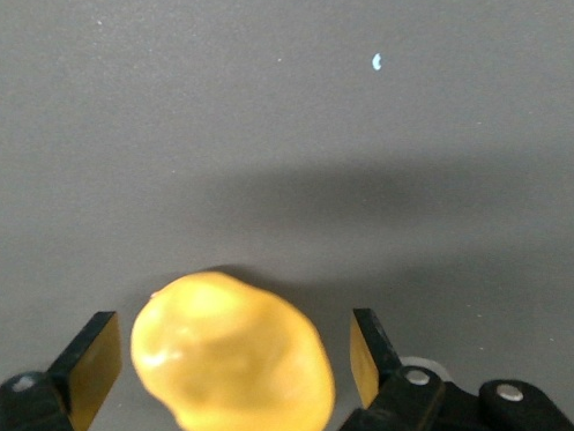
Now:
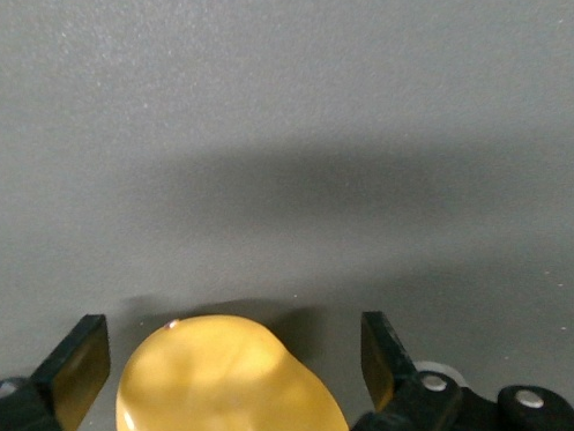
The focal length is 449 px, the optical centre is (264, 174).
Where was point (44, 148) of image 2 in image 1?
[97, 199]
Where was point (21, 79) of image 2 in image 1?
[83, 148]
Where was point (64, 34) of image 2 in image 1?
[116, 118]
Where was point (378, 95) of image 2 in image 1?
[344, 171]
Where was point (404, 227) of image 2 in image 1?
[362, 267]
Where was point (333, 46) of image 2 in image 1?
[312, 135]
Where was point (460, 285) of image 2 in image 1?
[403, 313]
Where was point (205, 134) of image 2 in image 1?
[216, 194]
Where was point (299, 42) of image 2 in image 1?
[288, 130]
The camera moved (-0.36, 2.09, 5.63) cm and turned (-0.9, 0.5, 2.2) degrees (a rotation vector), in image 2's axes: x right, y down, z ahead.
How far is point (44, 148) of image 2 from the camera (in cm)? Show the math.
In image 1: (97, 199)
Lens distortion: small
Without the rotation = (97, 199) rotated by (0.9, -0.5, -2.2) degrees = (94, 198)
Disparity in x = 94 - 44 = 50 px
Pixels from centre = 94 - 264 = -170 px
Depth = (focal length * move right - pixels from centre * move ahead) / disparity = (449 * (-0.36) - (-170) * 5.63) / 50 = (-161.64 - (-957.1)) / 50 = 795.46 / 50 = 15.9 cm
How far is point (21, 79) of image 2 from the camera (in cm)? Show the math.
In image 1: (83, 148)
Lens distortion: small
Without the rotation = (83, 148) rotated by (0.9, -0.5, -2.2) degrees = (77, 148)
Disparity in y = 148 - 79 = 69 px
Pixels from centre = 148 - 174 = -26 px
Depth = (focal length * move down - pixels from centre * move ahead) / disparity = (449 * 2.09 - (-26) * 5.63) / 69 = (938.41 - (-146.38)) / 69 = 1084.79 / 69 = 15.7 cm
